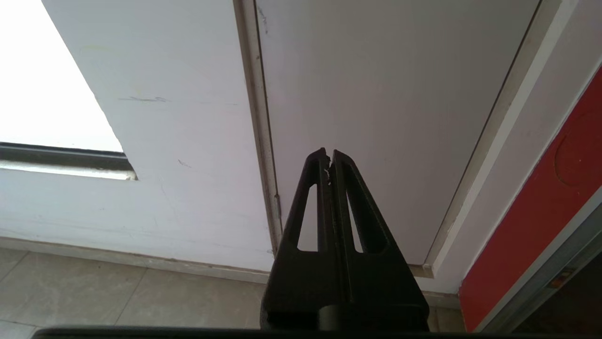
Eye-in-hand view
Q: Compute the depth of the point at (480, 158) in camera coordinates. I need it in millimetres. A rough figure will do.
A: 712 millimeters
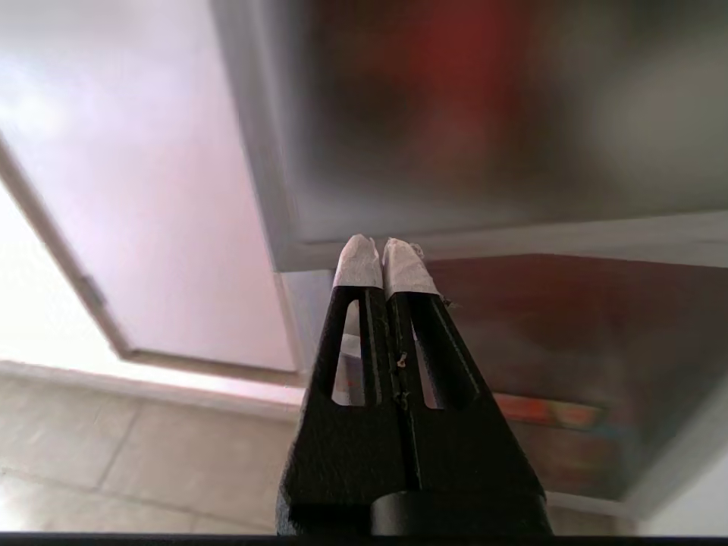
Q: Compute the depth of the point at (143, 243) in camera coordinates. I need it in millimetres. A rough figure will do.
A: 989 millimeters
